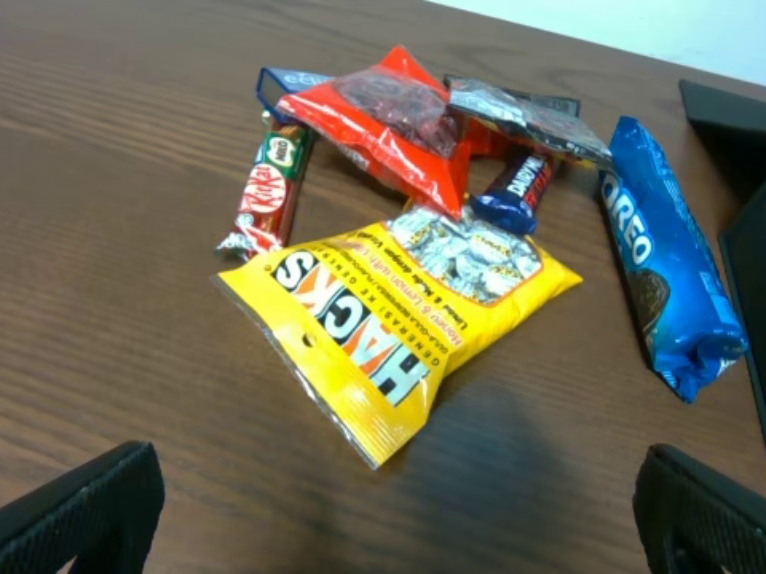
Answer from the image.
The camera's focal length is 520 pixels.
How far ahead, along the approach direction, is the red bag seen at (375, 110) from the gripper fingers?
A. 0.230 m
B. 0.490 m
A

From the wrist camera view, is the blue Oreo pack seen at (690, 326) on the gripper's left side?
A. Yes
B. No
B

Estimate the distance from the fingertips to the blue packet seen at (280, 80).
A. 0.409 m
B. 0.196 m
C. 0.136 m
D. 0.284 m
D

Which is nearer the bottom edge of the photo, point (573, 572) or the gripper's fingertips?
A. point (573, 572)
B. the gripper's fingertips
A

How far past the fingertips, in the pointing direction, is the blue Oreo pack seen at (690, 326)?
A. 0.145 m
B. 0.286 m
A

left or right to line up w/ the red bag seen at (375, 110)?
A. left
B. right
A

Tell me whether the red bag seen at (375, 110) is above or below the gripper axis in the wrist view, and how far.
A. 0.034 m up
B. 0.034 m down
A

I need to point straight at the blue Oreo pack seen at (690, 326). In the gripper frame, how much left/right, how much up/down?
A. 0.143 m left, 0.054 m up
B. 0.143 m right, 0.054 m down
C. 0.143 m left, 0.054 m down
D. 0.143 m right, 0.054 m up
B

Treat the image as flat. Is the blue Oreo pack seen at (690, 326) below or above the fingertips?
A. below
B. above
B

